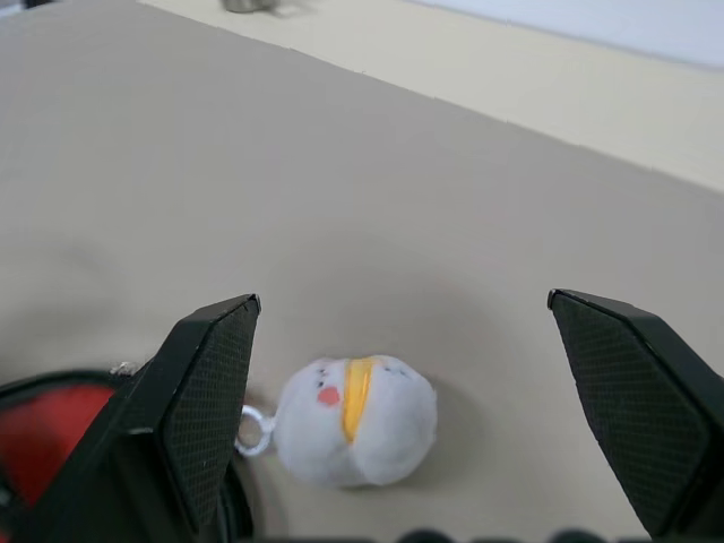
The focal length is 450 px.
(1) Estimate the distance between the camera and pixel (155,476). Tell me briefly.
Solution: Approximately 6.1 cm.
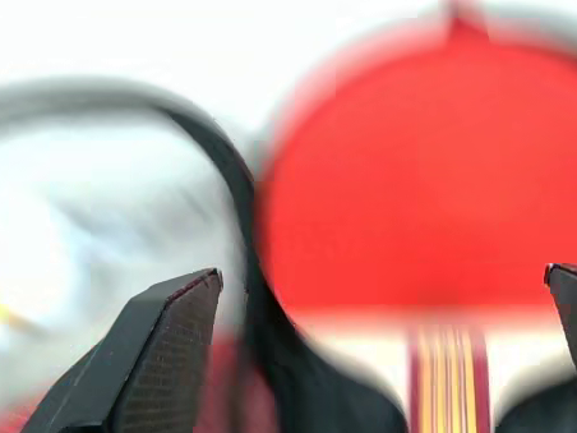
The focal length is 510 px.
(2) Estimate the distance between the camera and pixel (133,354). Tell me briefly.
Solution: Approximately 6.8 cm.
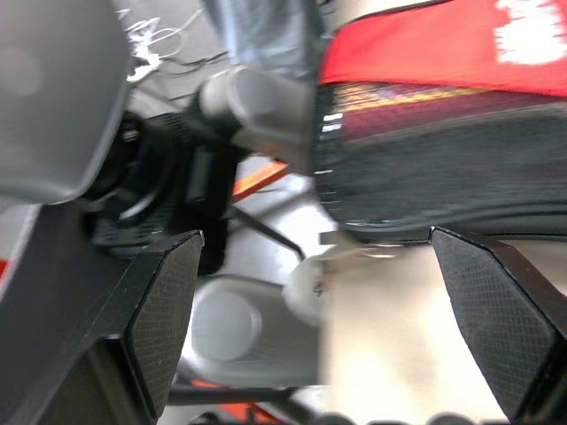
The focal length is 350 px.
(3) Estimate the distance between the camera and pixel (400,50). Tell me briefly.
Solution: Approximately 15.6 cm.
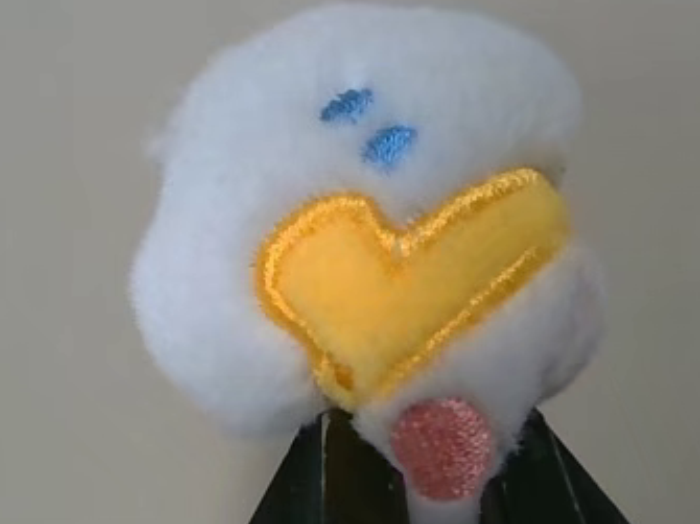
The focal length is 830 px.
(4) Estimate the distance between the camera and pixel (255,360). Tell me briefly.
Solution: Approximately 7.5 cm.
